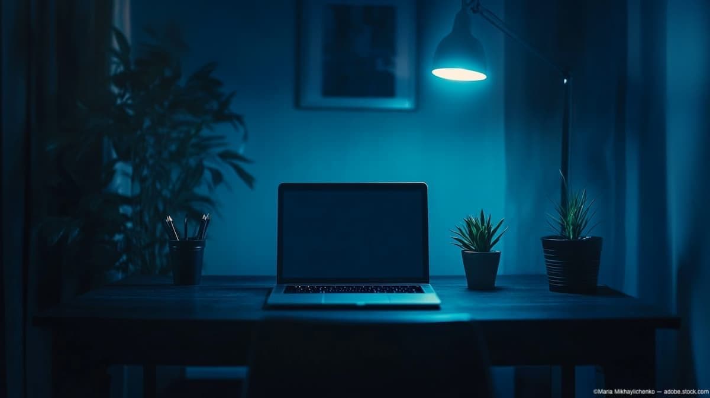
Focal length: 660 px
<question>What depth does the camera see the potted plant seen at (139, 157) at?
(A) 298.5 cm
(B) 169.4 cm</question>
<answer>(B) 169.4 cm</answer>
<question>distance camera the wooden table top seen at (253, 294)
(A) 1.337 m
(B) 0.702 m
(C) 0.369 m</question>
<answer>(A) 1.337 m</answer>
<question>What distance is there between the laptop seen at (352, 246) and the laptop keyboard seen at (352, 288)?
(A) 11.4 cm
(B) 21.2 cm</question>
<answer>(A) 11.4 cm</answer>
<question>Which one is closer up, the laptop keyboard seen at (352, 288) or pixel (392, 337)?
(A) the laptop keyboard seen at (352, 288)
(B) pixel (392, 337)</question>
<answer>(B) pixel (392, 337)</answer>
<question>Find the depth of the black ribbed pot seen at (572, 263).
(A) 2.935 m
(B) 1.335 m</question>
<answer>(B) 1.335 m</answer>
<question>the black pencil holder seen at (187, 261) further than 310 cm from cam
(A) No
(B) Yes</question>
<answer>(A) No</answer>
